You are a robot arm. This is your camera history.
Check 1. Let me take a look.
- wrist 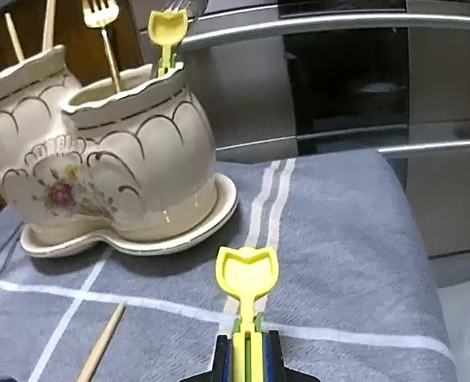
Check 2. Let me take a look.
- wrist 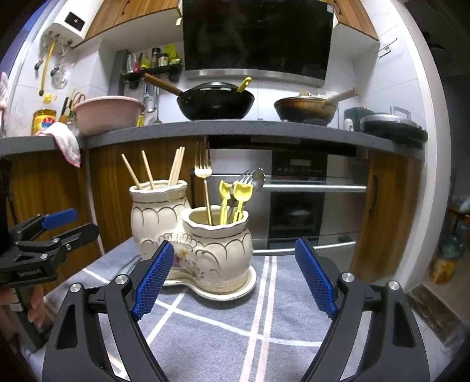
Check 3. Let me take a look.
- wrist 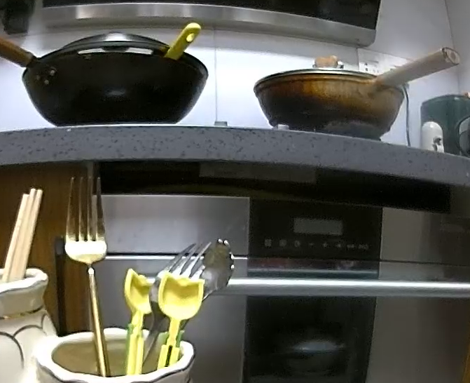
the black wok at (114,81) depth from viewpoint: 69.9 cm
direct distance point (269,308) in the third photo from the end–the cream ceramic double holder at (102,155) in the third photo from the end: 12.6 cm
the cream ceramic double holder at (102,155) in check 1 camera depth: 20.2 cm
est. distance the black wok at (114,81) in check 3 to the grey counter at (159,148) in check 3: 25.9 cm
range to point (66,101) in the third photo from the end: 22.0 cm
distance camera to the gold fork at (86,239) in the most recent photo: 27.3 cm
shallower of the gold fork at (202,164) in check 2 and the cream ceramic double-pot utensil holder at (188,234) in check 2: The cream ceramic double-pot utensil holder
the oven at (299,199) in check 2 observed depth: 56.0 cm
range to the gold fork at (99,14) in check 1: 26.1 cm
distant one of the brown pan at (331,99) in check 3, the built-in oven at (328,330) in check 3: The brown pan
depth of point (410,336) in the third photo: 59.3 cm
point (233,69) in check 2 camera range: 91.5 cm
